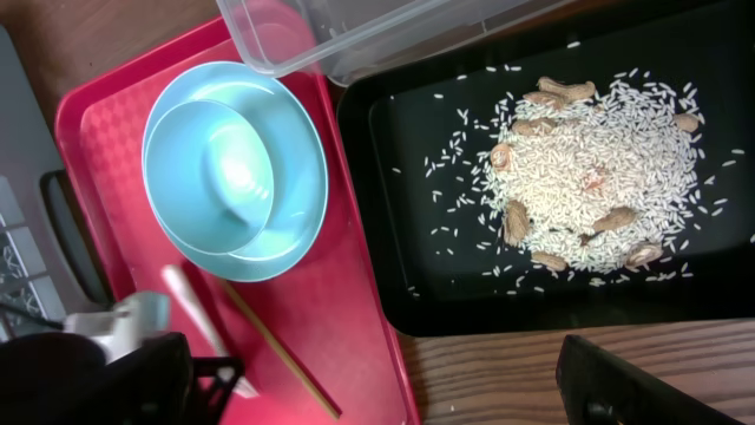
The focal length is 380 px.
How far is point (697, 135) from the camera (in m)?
0.232
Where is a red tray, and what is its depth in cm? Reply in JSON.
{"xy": [315, 305], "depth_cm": 34.5}
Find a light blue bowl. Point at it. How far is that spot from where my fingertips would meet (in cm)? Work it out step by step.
Where the fingertips would meet: pixel (373, 352), depth ≈ 9.5 cm
Light blue bowl: pixel (208, 167), depth ≈ 34.4 cm
Forward = object depth − fingertip depth = 34.4 − 9.5 = 24.9 cm
Right of the fingertips ≈ -14.9 cm
Down from the fingertips ≈ -7.5 cm
Distance = √(forward² + right² + down²) = √(24.9² + (-14.9)² + (-7.5)²) = 30.0 cm
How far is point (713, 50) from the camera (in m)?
0.222
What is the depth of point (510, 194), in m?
0.272
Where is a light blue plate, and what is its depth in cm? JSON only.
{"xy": [221, 82], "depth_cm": 31.3}
